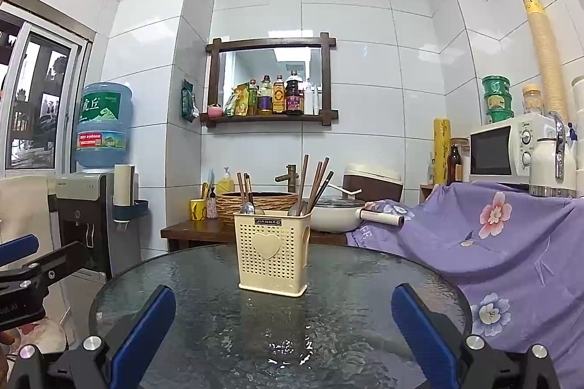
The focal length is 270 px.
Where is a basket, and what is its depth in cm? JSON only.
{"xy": [272, 241], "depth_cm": 49.7}
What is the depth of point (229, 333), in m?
0.363
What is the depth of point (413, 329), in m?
0.092
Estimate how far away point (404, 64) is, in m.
1.347
